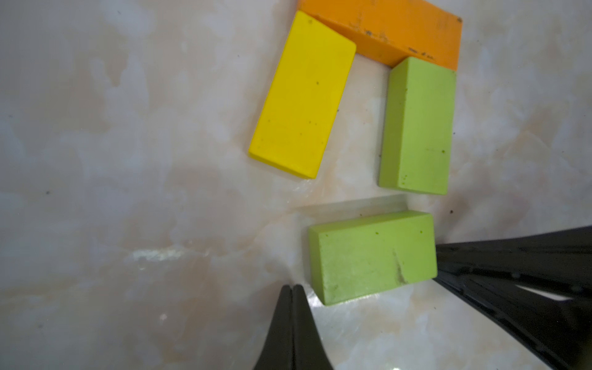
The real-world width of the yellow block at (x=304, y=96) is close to 1.2 inches.
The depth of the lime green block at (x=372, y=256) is 3.7 inches.
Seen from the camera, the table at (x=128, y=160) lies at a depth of 3.3 inches.
